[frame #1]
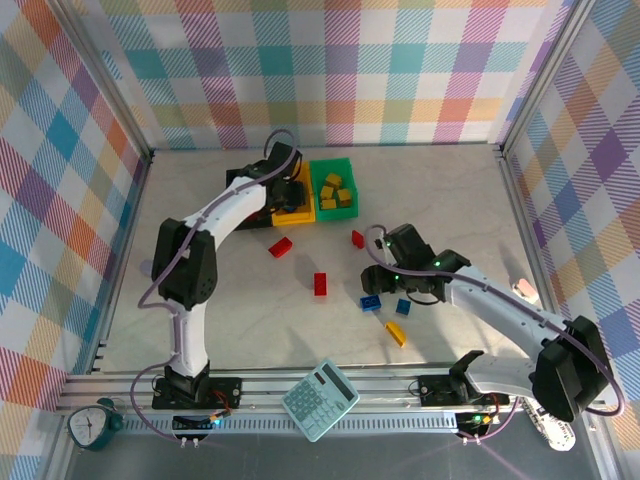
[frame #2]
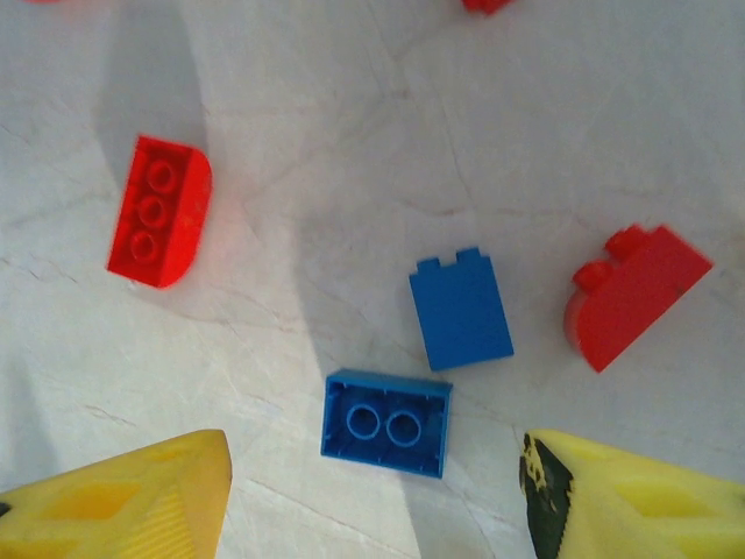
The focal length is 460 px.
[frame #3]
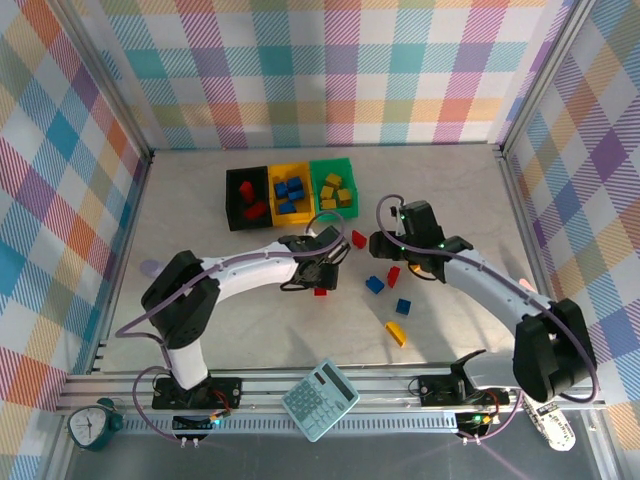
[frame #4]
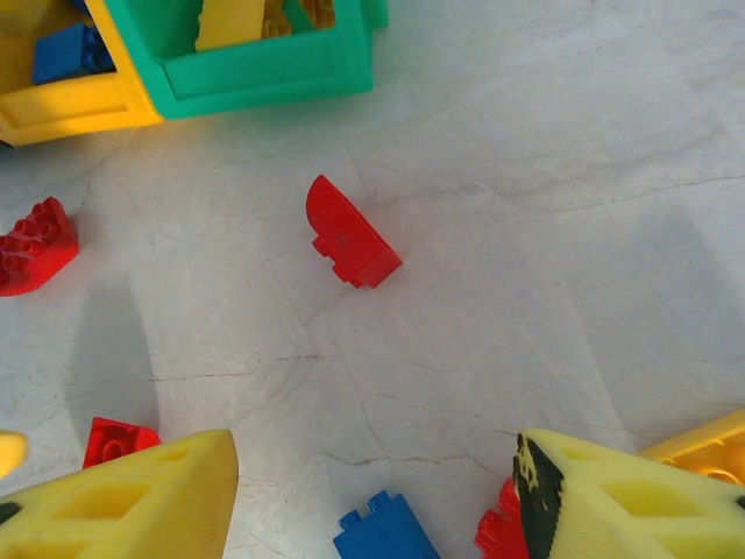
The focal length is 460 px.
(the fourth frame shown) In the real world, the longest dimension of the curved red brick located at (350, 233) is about 5.3 cm.
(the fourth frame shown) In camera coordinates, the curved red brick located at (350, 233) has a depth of 19.7 cm.
